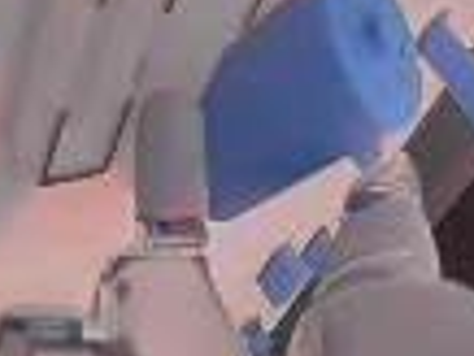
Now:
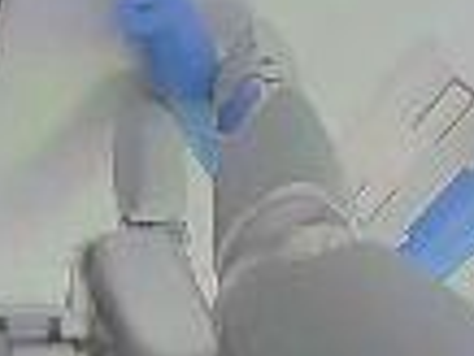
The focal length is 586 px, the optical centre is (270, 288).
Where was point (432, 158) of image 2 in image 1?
[167, 51]
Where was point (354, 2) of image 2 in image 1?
out of view
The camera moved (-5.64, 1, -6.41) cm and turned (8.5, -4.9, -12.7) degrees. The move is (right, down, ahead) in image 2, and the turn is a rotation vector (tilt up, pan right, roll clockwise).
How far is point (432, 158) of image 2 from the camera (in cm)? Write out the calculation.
Same point in image 1: (167, 51)
Lens distortion: too large to triangulate
Depth ~ 18.4 cm
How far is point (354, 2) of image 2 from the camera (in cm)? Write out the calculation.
Same point in image 1: out of view, so can't triangulate
Depth ~ 13.7 cm
